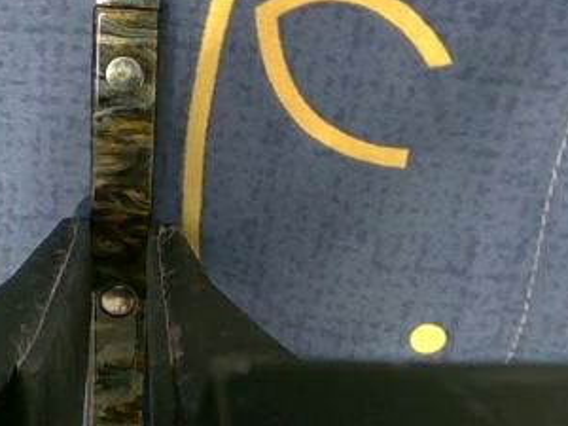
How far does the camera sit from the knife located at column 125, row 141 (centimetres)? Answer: 13
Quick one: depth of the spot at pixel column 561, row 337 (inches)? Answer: 6
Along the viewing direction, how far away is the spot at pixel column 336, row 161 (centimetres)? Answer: 14
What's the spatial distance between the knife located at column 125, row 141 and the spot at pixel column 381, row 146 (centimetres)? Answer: 5
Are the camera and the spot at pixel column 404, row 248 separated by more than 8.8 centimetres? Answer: Yes.
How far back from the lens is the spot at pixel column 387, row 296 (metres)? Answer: 0.15
